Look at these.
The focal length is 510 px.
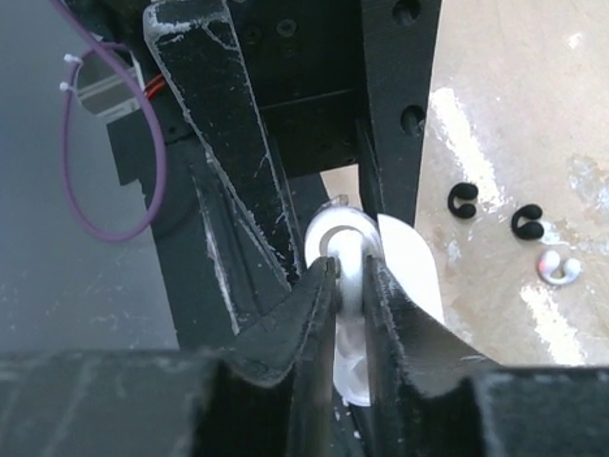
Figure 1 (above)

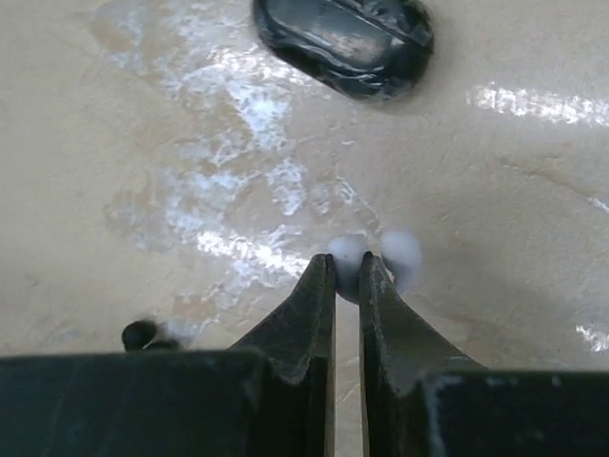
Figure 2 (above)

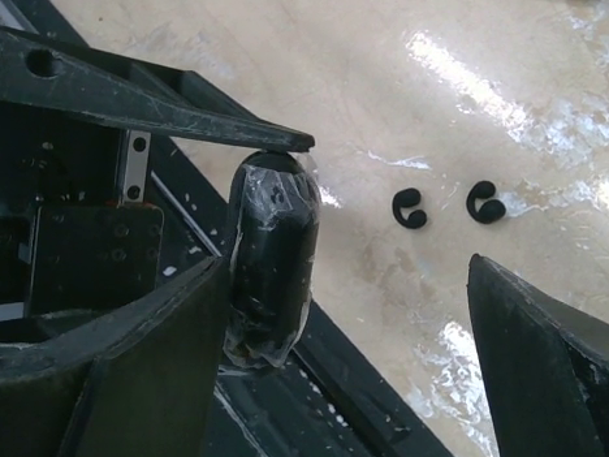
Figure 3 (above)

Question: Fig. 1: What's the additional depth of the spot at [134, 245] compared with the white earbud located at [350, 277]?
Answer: The spot at [134, 245] is 29.5 centimetres farther back.

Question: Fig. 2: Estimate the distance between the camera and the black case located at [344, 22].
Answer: It's roughly 16.0 centimetres from the lens.

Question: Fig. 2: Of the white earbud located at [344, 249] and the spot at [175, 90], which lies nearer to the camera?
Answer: Closer: the white earbud located at [344, 249]

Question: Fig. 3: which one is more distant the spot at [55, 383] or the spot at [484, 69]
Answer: The spot at [484, 69] sits farther back.

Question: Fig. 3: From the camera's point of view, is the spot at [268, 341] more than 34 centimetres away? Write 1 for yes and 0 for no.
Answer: 0

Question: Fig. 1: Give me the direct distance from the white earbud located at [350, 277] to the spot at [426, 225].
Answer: Around 24.7 centimetres, point to point.

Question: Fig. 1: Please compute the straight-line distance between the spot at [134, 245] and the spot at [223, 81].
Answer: Roughly 33.8 centimetres in a straight line.

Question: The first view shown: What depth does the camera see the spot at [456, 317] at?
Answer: About 36.3 centimetres.

